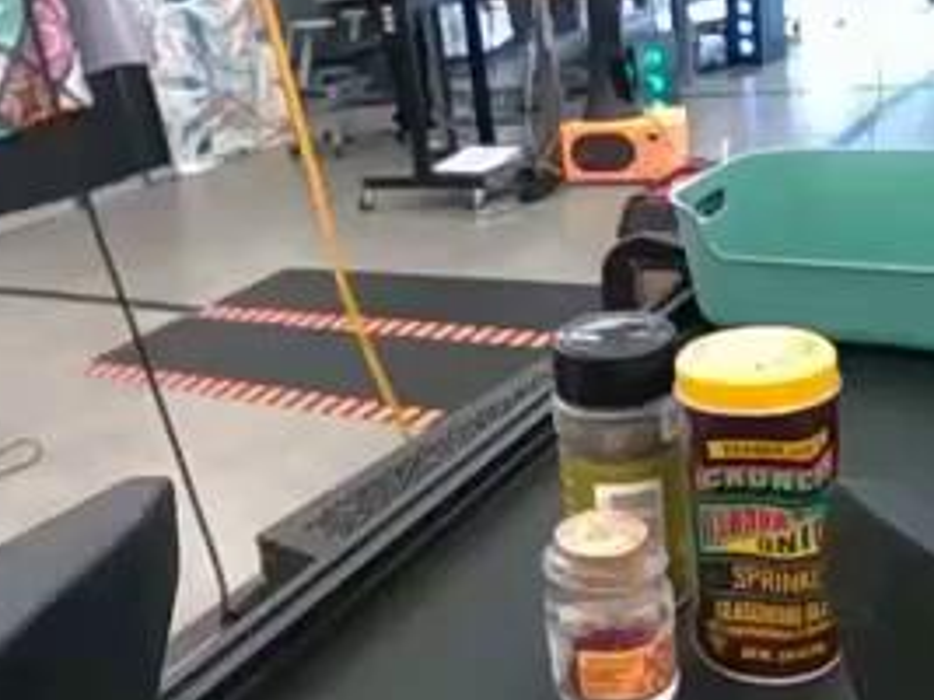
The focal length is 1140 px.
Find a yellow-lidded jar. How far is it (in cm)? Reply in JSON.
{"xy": [760, 372], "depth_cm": 34.3}
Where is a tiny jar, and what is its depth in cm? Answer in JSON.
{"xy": [613, 614], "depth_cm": 35.1}
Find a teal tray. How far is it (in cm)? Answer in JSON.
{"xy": [886, 229], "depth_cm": 70.5}
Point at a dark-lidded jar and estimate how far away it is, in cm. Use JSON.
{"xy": [620, 425], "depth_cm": 39.0}
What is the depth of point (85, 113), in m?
5.242
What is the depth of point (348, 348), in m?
3.230
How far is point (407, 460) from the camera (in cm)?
119.2
